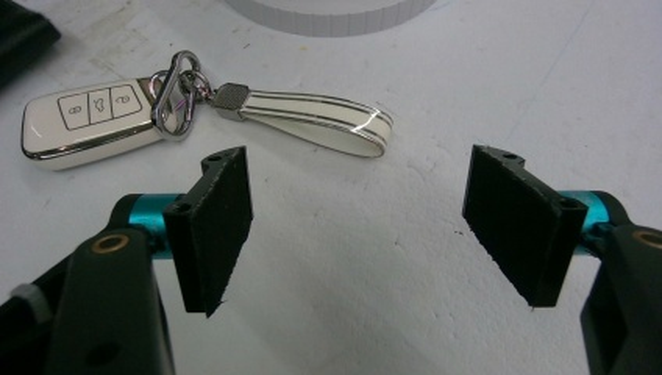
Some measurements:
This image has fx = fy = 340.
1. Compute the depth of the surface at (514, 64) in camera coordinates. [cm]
19 centimeters
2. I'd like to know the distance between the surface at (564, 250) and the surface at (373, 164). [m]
0.10 meters
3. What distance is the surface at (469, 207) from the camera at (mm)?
112 millimeters
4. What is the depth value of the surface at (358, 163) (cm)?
16 centimeters
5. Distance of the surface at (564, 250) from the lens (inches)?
3 inches
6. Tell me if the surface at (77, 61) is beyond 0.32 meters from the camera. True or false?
False
